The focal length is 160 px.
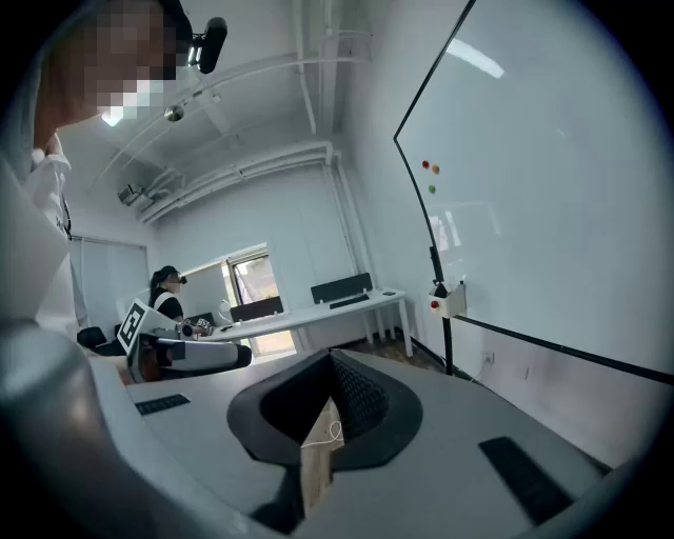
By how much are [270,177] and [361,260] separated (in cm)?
192.7

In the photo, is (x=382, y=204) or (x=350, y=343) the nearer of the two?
(x=382, y=204)

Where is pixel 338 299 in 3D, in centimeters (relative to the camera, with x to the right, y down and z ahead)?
(5.6, 39.1, 207.9)

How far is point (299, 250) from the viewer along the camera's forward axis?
2.185m

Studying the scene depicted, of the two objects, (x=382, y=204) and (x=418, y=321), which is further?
(x=382, y=204)

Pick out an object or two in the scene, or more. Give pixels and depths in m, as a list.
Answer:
- box (450,301): 0.506 m

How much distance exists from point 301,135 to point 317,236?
5.462 ft

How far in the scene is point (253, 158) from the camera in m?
1.732

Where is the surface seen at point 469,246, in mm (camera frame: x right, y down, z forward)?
(462, -80, 444)

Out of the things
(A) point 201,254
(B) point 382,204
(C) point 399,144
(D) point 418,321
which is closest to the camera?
(C) point 399,144

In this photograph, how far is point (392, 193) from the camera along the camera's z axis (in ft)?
4.864

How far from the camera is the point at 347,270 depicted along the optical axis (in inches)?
87.29

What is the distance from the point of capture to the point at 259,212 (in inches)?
85.20

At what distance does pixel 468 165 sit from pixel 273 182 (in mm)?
2513

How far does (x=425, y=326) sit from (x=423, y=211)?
1319 millimetres

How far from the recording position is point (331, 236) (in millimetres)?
2219

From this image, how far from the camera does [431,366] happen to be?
1291 millimetres

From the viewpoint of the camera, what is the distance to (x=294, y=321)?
1.609m
